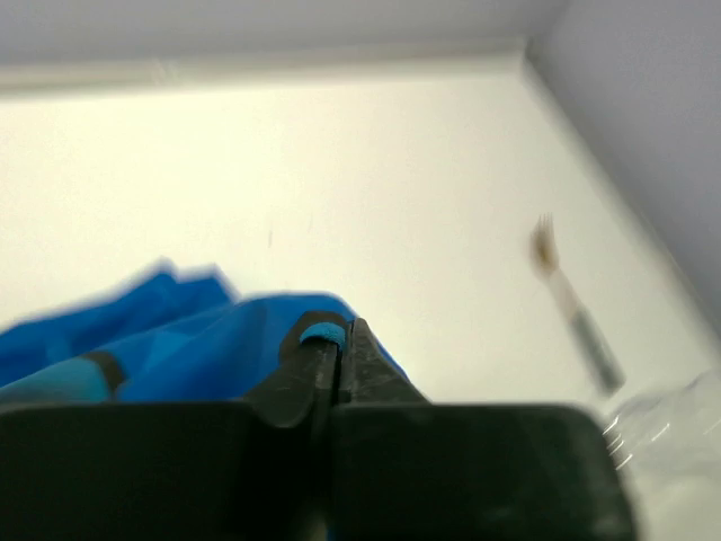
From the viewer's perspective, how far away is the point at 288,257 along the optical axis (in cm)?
39.3

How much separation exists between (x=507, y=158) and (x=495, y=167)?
2.8 cm

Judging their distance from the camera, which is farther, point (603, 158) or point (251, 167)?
point (603, 158)

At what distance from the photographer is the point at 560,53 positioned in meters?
0.65

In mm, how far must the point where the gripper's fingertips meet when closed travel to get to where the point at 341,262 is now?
260

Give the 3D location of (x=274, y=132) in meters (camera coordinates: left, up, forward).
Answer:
(0.092, 0.148, 0.450)

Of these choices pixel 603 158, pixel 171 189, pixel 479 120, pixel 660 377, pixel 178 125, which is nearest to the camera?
pixel 171 189

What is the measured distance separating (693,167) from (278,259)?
0.52 meters

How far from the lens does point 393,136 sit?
498 mm

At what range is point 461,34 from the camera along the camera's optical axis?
0.59 meters

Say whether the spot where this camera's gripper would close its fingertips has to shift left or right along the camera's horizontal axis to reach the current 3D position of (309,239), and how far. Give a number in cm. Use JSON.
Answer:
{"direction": "left", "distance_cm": 4.4}

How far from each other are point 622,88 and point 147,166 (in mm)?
594

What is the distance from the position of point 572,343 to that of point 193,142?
424 millimetres

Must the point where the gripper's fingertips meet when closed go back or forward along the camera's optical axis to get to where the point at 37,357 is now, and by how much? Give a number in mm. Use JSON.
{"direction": "forward", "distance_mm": 123}

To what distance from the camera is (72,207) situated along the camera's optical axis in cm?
35.4

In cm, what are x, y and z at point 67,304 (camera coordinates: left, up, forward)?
(21.9, -2.1, 32.2)

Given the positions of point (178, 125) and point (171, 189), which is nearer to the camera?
point (171, 189)

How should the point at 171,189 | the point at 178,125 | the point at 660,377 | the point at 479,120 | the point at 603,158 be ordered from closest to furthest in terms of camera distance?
the point at 171,189 → the point at 178,125 → the point at 660,377 → the point at 479,120 → the point at 603,158

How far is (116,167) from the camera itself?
381 mm

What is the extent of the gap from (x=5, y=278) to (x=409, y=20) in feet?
1.65

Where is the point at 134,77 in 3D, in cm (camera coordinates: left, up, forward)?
(22.7, 19.7, 43.1)

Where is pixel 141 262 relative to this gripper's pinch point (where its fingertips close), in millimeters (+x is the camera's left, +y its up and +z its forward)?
(173, 28, 202)

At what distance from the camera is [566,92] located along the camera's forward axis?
653 millimetres

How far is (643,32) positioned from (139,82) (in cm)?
59.5

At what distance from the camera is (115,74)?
0.43 m

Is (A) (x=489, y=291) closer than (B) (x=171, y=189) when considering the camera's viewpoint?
No

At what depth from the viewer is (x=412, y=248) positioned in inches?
17.27
